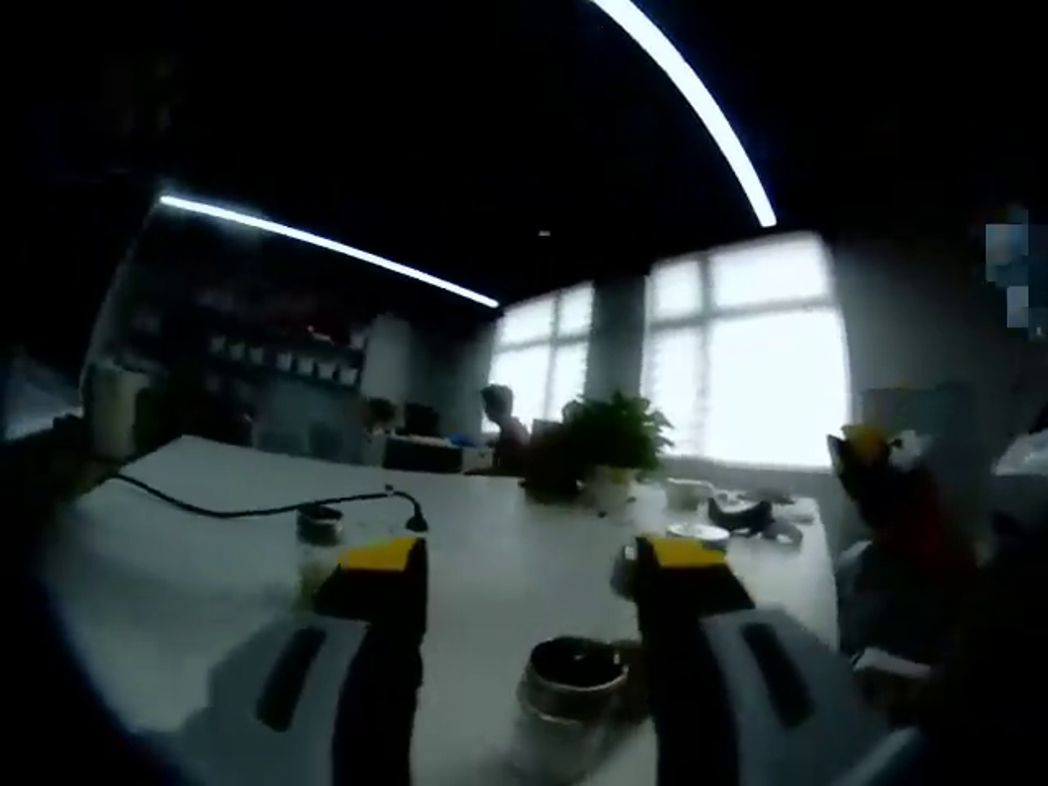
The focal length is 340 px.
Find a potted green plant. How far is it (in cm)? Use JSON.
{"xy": [616, 434], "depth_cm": 106.6}
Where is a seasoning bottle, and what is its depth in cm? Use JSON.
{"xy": [318, 519], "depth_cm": 22.8}
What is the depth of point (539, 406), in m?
4.067
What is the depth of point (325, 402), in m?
1.281
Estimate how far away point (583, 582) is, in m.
0.406
